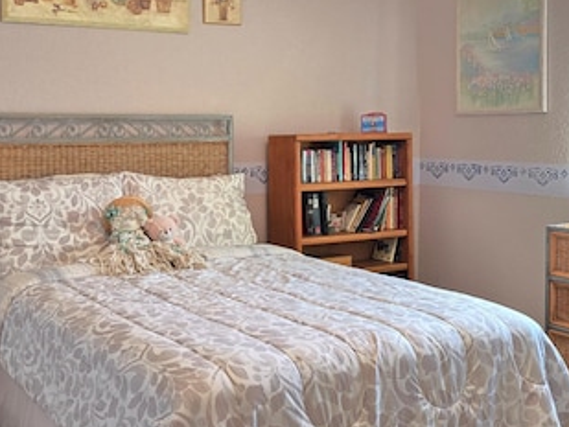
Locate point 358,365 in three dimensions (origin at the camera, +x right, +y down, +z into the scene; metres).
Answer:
(0.20, 0.41, 2.21)

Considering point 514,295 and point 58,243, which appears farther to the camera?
point 514,295

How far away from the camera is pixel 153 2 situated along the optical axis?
386 cm

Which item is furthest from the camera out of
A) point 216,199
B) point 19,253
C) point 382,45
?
point 382,45

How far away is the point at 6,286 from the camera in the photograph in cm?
307

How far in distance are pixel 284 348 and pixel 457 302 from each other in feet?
2.56

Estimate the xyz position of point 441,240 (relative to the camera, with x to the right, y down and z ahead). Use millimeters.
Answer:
(933, 154, 4829)

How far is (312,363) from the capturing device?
2.15 metres

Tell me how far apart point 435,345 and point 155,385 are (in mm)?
851

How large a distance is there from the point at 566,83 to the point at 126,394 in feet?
9.44

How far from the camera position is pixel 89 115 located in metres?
3.70

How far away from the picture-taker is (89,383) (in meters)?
2.28

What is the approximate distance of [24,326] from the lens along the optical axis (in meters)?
2.79

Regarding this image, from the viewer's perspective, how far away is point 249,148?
4290mm

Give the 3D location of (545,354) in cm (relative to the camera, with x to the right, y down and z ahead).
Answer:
(84, 45, 264)

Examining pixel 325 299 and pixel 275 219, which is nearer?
pixel 325 299

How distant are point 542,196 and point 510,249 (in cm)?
37

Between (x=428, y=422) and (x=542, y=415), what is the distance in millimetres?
454

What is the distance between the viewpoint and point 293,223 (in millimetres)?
4161

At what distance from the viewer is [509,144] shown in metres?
4.33

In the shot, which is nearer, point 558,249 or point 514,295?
point 558,249

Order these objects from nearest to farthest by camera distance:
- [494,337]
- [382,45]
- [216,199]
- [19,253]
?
[494,337] < [19,253] < [216,199] < [382,45]

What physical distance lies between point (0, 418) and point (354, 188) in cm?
224
